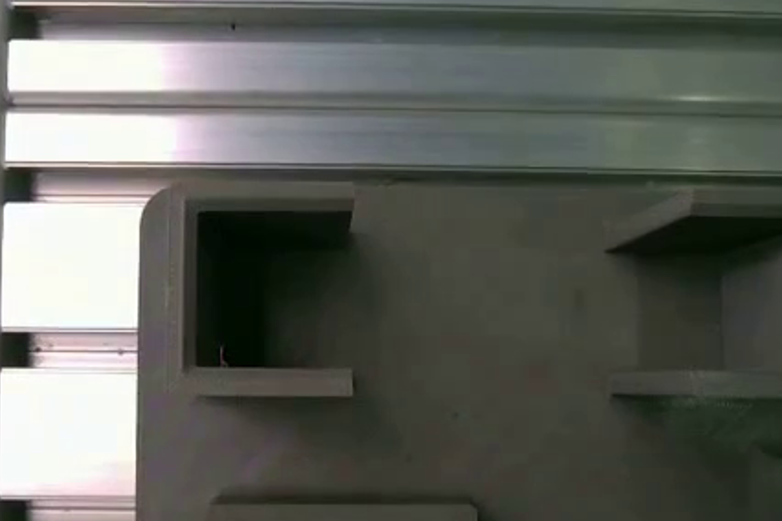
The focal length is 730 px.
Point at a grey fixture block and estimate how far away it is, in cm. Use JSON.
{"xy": [753, 279], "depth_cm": 15.6}
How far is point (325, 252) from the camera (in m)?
0.17
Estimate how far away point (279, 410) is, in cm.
16.7
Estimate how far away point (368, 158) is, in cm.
17.8
